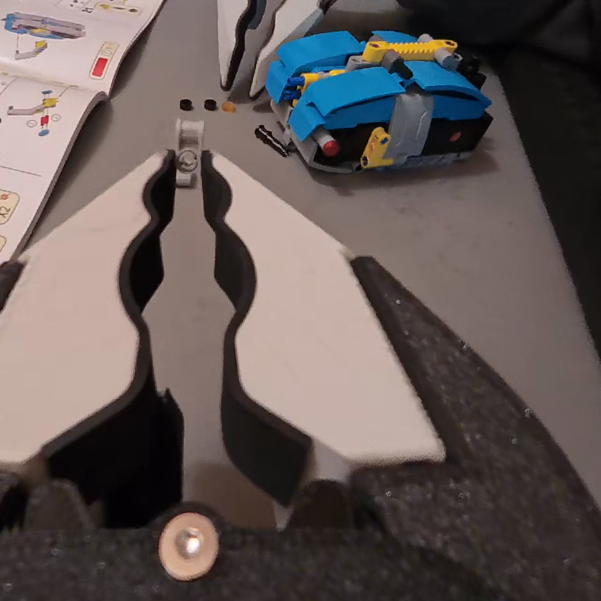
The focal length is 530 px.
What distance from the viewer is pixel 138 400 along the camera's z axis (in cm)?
7.1

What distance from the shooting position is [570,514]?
0.070 metres

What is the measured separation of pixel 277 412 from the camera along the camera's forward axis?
0.073m

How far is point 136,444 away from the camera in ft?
0.245

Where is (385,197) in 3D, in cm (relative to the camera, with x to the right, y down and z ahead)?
(4.3, -5.9, 29.6)

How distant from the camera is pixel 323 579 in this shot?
5.6cm

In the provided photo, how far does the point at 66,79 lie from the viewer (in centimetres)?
28.0

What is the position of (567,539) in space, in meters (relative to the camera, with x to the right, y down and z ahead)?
(0.027, 0.024, 0.068)

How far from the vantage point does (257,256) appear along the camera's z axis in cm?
9.7

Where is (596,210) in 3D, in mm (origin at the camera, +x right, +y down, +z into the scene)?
(147, -52, 304)

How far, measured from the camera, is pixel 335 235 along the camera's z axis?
0.269m

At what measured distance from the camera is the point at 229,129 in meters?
0.300
